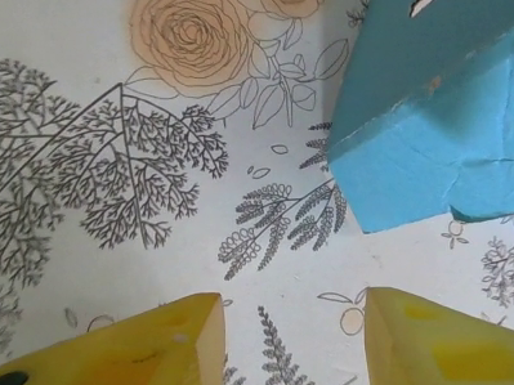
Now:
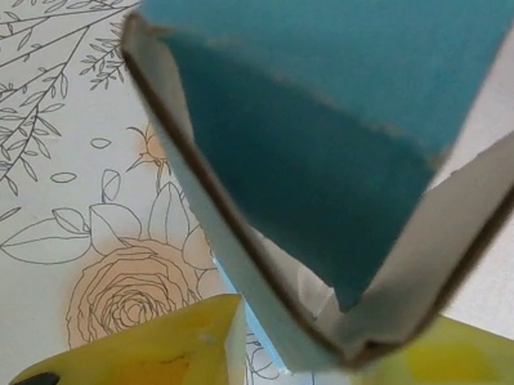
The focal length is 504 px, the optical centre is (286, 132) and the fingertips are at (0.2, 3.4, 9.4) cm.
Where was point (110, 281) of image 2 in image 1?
[170, 1]
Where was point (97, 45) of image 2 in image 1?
out of view
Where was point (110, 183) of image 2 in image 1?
out of view
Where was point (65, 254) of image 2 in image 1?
out of view
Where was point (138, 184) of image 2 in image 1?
out of view
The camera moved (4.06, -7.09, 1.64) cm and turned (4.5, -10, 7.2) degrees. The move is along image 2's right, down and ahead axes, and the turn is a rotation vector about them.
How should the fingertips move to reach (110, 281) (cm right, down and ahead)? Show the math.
In image 1: (170, 1)
Lens distortion: small
Corrected for the turn = (170, 1) rotated by (-4.5, 10, -7.2) degrees = (249, 55)
Parallax in y = 55 - 281 = -226 px
Pixels from centre = 55 - 132 = -77 px
Depth = (focal length * move down - pixels from centre * move ahead) / parallax = (504 * (-7.09) - (-77) * 1.64) / (-226) = (-3573.36 - (-126.28)) / (-226) = -3447.08 / (-226) = 15.3 cm
Right of the camera = (x - centre x) * depth / focal length = (110 - 286) * 15.3 / 504 = -5.3 cm
Down from the camera = (y - centre y) * depth / focal length = (281 - 132) * 15.3 / 504 = 4.5 cm
From the fingertips = (right, down, depth) - fingertips = (-5.3, 4.5, 15.3) - (0.2, 3.4, 9.4) = (-5.5, 1.1, 5.9) cm
Would the fingertips close on that exact spot? no
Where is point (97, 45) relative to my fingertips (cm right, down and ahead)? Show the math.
In image 1: out of view, so can't triangulate
Depth ≈ 17.6 cm
Right of the camera = (x - centre x) * depth / focal length = (97 - 286) * 17.6 / 504 = -6.6 cm
Down from the camera = (y - centre y) * depth / focal length = (45 - 132) * 17.6 / 504 = -3.0 cm
From the fingertips = (right, down, depth) - fingertips = (-6.6, -3.0, 17.6) - (0.2, 3.4, 9.4) = (-6.8, -6.4, 8.2) cm
Would the fingertips close on that exact spot? no
